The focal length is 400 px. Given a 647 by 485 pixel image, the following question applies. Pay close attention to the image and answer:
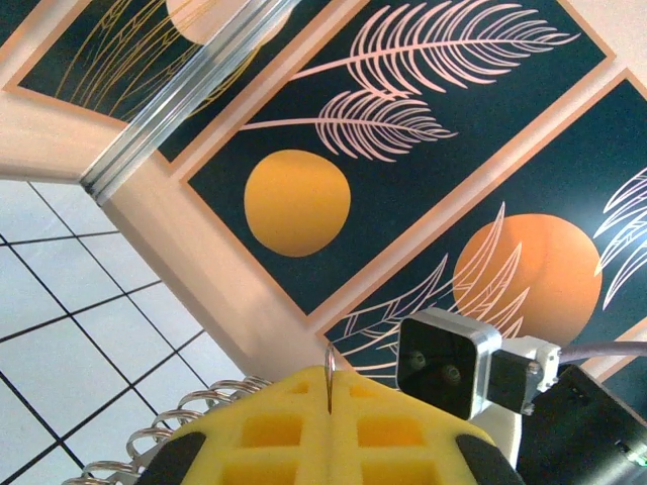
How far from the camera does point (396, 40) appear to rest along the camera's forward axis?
62.1cm

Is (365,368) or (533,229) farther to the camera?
(365,368)

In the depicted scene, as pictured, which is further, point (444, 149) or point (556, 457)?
point (444, 149)

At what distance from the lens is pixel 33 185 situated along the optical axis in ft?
1.72

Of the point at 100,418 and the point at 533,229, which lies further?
the point at 533,229

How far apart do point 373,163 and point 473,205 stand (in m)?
0.17

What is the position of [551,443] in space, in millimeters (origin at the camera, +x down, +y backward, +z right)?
(107, -213, 124)

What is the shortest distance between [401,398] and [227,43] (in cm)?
67.1

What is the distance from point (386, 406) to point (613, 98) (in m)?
0.72

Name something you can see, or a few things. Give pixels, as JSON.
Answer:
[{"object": "thin wire ring", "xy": [331, 375]}]

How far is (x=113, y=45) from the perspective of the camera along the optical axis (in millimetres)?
486

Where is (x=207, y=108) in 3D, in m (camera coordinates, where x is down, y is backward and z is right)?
(-0.228, -0.666, -0.190)

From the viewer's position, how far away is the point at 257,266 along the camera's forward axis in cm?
68.6

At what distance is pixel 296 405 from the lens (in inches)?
2.89

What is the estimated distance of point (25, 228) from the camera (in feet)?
1.50

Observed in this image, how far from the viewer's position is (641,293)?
62.0 cm

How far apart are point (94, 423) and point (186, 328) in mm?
224

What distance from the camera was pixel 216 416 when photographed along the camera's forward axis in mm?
69
